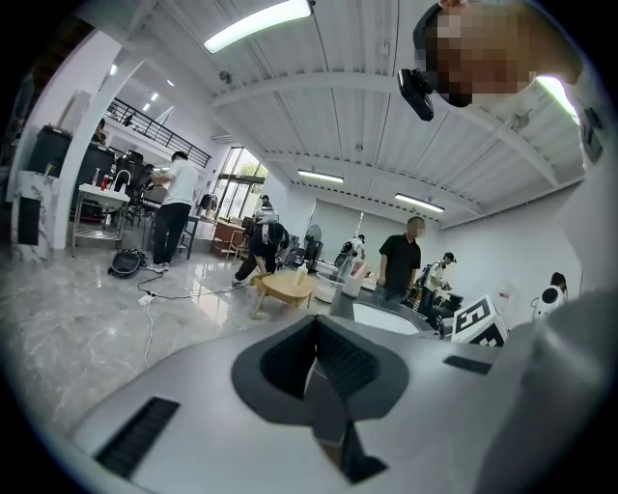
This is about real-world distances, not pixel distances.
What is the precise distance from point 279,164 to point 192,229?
2.81 m

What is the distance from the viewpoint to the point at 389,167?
2473 mm

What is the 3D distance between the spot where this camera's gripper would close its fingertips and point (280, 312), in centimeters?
181.5

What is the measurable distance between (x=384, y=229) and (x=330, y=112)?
352.1 cm

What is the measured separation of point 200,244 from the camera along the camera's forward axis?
2623mm

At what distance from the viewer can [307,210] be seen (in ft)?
15.41

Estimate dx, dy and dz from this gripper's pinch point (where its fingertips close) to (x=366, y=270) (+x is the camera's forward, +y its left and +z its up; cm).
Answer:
(56.1, -25.4, -7.1)

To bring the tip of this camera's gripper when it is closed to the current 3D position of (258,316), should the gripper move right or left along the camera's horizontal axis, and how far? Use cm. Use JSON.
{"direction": "left", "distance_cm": 59.1}

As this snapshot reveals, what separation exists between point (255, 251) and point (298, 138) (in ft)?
7.68

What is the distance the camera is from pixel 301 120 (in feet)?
6.50

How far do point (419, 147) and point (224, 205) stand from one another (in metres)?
6.55

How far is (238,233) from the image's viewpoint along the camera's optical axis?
297.3cm

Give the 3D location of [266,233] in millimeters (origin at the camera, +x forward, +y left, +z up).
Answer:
(1729, 559, 146)

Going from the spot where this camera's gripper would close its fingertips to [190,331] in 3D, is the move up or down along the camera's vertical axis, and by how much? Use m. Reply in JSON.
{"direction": "down", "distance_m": 0.640}

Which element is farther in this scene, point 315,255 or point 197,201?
point 197,201

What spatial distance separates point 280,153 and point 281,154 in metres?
0.04

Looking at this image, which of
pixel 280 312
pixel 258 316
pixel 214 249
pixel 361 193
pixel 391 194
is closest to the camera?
pixel 258 316

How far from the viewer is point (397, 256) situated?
1.55 meters

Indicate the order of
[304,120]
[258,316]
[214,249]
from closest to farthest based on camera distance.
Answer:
[258,316]
[304,120]
[214,249]

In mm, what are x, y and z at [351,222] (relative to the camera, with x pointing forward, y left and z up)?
(4462, -1260, 710)

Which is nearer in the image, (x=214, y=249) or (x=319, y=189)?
(x=214, y=249)

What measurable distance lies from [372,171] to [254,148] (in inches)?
107.61

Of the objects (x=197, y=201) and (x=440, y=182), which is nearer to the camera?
(x=440, y=182)

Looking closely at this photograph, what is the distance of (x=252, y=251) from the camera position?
180.7cm

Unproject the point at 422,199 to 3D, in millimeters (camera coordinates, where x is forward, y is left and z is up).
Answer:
(3050, -2763, 1145)

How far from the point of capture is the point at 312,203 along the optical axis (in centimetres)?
466.6

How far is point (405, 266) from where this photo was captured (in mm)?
1507
